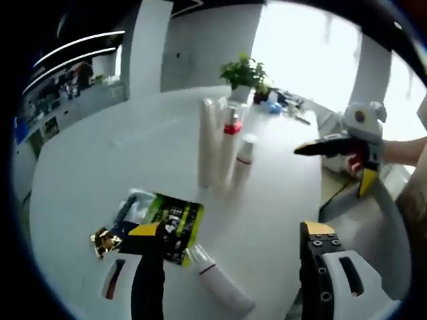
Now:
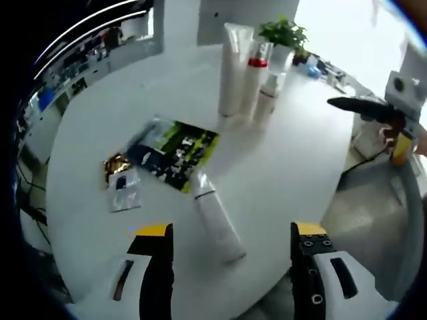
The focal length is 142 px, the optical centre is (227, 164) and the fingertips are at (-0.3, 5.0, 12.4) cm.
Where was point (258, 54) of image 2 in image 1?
[232, 119]
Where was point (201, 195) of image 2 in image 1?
[205, 270]
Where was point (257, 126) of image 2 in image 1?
[236, 190]
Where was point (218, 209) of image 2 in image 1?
[223, 279]
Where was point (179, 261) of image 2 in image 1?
out of view
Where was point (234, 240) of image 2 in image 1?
[244, 299]
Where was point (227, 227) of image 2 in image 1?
[236, 292]
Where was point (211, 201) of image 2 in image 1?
[216, 274]
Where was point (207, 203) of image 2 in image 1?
[212, 276]
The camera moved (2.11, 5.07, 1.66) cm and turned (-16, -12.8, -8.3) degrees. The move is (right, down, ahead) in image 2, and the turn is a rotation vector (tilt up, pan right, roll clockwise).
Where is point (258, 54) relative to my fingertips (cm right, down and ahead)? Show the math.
In image 1: (232, 119)
Lens distortion: too large to triangulate
Depth by eye ≈ 17.4 cm
Right of the camera ≈ 5.1 cm
Down from the camera ≈ -17.8 cm
Offset = (right, down, depth) - fingertips = (5.1, -17.8, 17.4) - (-0.3, 5.0, 12.4) = (5.4, -22.8, 5.0) cm
If I closed now, would that point be between the fingertips? no
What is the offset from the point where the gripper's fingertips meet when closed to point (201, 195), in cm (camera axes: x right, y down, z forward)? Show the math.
In image 1: (205, 270)
Lens distortion: too large to triangulate
Depth by eye ≈ 15.8 cm
Right of the camera = (x - centre x) × depth / focal length = (201 - 227) × 15.8 / 142 = -2.9 cm
Down from the camera = (y - centre y) × depth / focal length = (195 - 164) × 15.8 / 142 = 3.4 cm
Offset = (right, down, depth) - fingertips = (-2.9, 3.4, 15.8) - (-0.3, 5.0, 12.4) = (-2.6, -1.6, 3.4) cm
If I closed now, would that point be between the fingertips? no
